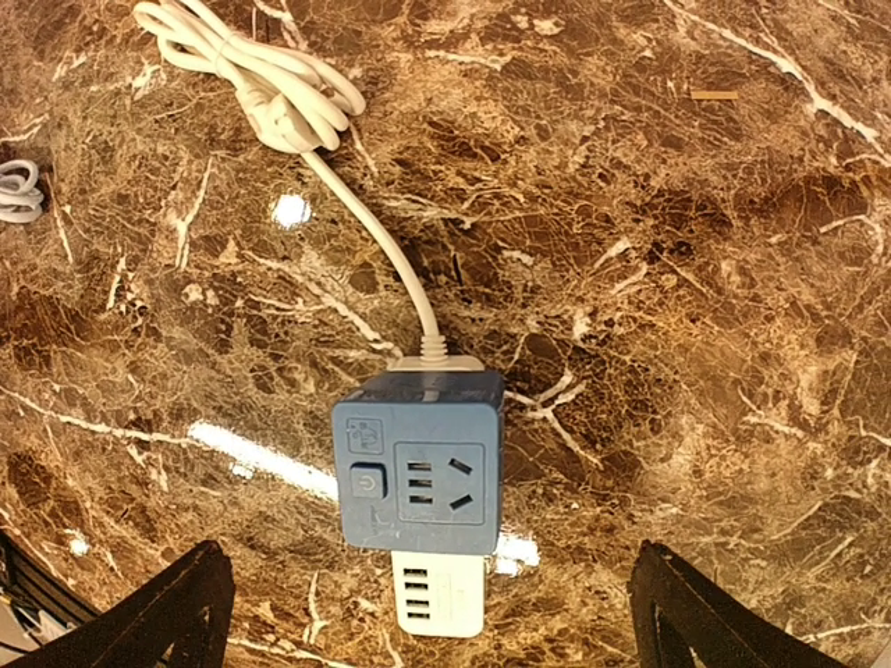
Which way, up or down in the image, would the white power strip have to slide to end up at the blue cube socket?
Options: down | up
-> up
Would the gripper's fingertips be past the white power strip after a 20 centimetres push forward?
Options: No | Yes
-> Yes
